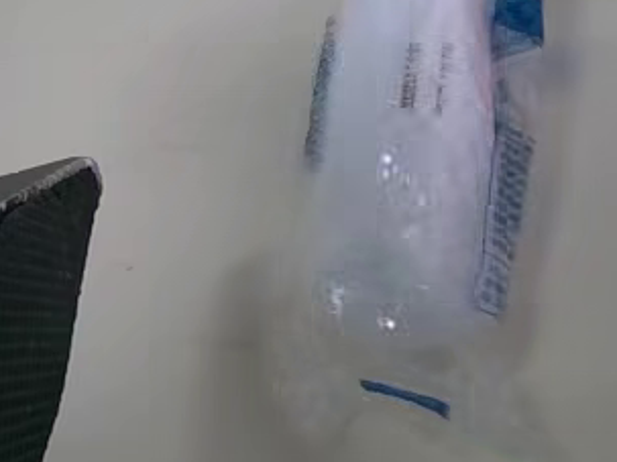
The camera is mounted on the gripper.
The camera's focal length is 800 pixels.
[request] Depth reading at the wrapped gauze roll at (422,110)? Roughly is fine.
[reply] 12 centimetres from the camera.
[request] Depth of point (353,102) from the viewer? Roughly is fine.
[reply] I'd estimate 12 centimetres.
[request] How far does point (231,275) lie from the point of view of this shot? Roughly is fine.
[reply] I'd say 13 centimetres.
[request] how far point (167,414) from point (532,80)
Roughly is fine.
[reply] Around 8 centimetres.
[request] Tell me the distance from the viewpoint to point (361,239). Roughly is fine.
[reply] Depth: 11 centimetres.
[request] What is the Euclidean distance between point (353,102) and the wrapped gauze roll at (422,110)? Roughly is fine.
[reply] That's roughly 1 centimetre.
